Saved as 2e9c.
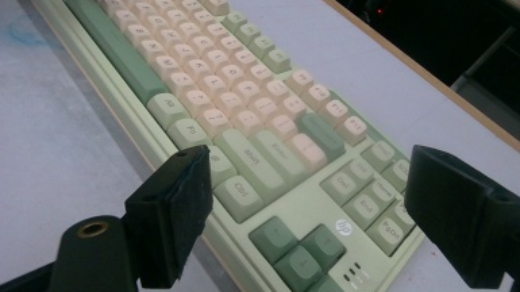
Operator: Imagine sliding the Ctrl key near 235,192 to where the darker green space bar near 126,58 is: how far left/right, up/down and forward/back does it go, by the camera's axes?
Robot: 7.7 centimeters to the left, 8.1 centimeters up, 3.6 centimeters forward.
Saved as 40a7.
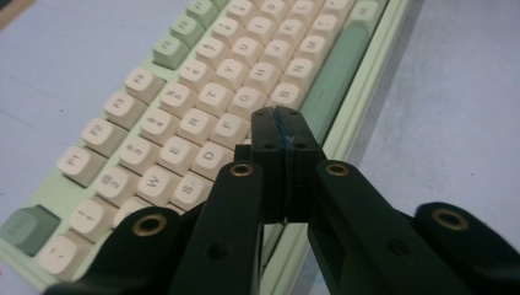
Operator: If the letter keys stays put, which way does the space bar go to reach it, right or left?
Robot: Left.
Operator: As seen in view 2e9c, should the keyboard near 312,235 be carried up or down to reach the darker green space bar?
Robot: Up.
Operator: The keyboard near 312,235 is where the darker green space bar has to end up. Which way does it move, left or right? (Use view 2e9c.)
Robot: Right.
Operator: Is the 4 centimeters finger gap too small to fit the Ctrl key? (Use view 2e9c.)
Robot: No.
